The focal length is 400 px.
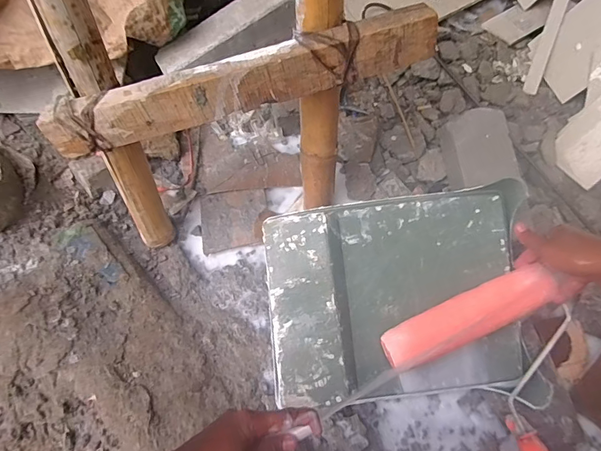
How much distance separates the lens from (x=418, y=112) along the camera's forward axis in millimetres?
797

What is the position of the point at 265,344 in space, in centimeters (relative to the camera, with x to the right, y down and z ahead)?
(-5.5, 18.9, 64.0)

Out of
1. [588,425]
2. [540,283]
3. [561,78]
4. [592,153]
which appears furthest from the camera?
[561,78]

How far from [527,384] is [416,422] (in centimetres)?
16.5

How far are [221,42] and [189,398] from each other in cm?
60.2

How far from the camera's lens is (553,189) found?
72.7cm

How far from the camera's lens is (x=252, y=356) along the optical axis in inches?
24.73

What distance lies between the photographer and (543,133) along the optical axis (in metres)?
0.757

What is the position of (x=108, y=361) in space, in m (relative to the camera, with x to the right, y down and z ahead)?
(-0.277, 0.196, 0.577)

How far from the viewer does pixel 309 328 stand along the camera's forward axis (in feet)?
1.773

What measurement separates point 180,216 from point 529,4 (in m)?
0.867

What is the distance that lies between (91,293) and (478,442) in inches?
24.98

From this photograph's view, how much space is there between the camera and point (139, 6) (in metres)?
0.659

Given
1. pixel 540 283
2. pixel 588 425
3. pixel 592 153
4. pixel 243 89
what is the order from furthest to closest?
pixel 592 153 → pixel 588 425 → pixel 540 283 → pixel 243 89

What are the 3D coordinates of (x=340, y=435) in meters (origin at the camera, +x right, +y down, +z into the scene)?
(0.057, 0.300, 0.572)

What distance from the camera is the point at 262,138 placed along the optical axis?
0.807m

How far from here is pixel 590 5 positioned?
0.758 metres

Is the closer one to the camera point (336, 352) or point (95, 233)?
point (336, 352)

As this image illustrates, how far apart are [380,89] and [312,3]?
407mm

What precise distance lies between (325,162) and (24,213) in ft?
1.786

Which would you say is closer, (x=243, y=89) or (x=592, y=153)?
(x=243, y=89)

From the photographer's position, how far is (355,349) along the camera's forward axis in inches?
22.08
